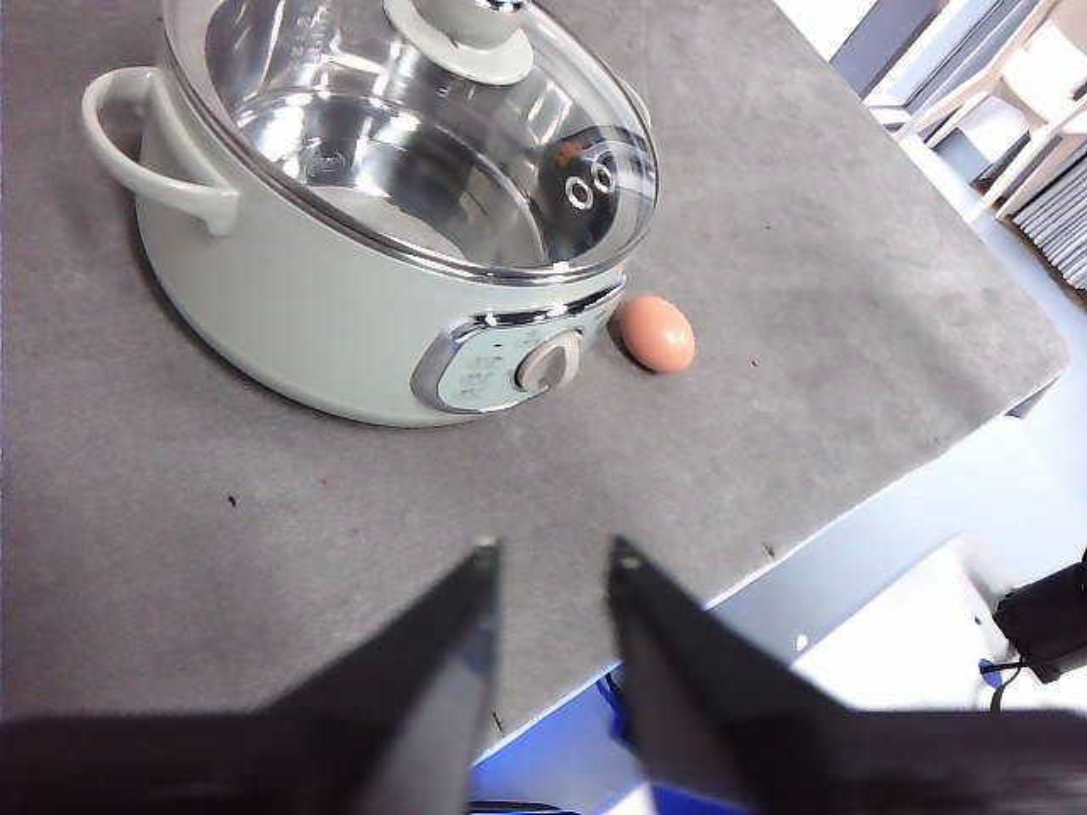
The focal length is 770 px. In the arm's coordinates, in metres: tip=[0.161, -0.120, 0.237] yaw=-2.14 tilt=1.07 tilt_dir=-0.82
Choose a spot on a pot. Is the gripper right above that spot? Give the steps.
Pot: pixel (398, 196)
Spot straight below the gripper: (306, 812)
Offset right in the image ≈ -0.013 m (as if seen from straight overhead; perspective puts the point's pixel right of the landing spot)
Offset up in the image ≈ 0.345 m
Image right, in the arm's axes = (cos(yaw), sin(yaw)) = (cos(-2.14), sin(-2.14)) = (-0.539, -0.842)
Image up, in the arm's axes = (-sin(yaw), cos(yaw)) = (0.842, -0.539)
Move = offset right × image right + offset up × image up = -0.013 × (-0.539, -0.842) + 0.345 × (0.842, -0.539) = (0.297, -0.175) m
Target = tip + move = (0.161, -0.120) + (0.297, -0.175) = (0.458, -0.295) m
Length of the move = √(0.297² + (-0.175)²) = 0.345 m
Lined up (within 0.02 m)? 0.345 ≥ 0.02, so no
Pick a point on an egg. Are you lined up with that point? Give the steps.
Egg: pixel (658, 335)
Spot straight below the gripper: (306, 812)
Offset right in the image ≈ 0.172 m
Offset up in the image ≈ 0.297 m
Image right, in the arm's axes = (cos(yaw), sin(yaw)) = (cos(-2.14), sin(-2.14)) = (-0.539, -0.842)
Image up, in the arm's axes = (-sin(yaw), cos(yaw)) = (0.842, -0.539)
Move = offset right × image right + offset up × image up = 0.172 × (-0.539, -0.842) + 0.297 × (0.842, -0.539) = (0.157, -0.305) m
Target = tip + move = (0.161, -0.120) + (0.157, -0.305) = (0.318, -0.425) m
Length of the move = √(0.157² + (-0.305)²) = 0.343 m
Lined up (within 0.02 m)? 0.343 ≥ 0.02, so no
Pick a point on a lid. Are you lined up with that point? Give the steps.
Lid: pixel (481, 148)
Spot straight below the gripper: (306, 812)
Offset right in the image ≈ 0.024 m
Offset up in the image ≈ 0.357 m
Image right, in the arm's axes = (cos(yaw), sin(yaw)) = (cos(-2.14), sin(-2.14)) = (-0.539, -0.842)
Image up, in the arm's axes = (-sin(yaw), cos(yaw)) = (0.842, -0.539)
Move = offset right × image right + offset up × image up = 0.024 × (-0.539, -0.842) + 0.357 × (0.842, -0.539) = (0.288, -0.213) m
Target = tip + move = (0.161, -0.120) + (0.288, -0.213) = (0.449, -0.333) m
Length of the move = √(0.288² + (-0.213)²) = 0.358 m
Lined up (within 0.02 m)? 0.358 ≥ 0.02, so no
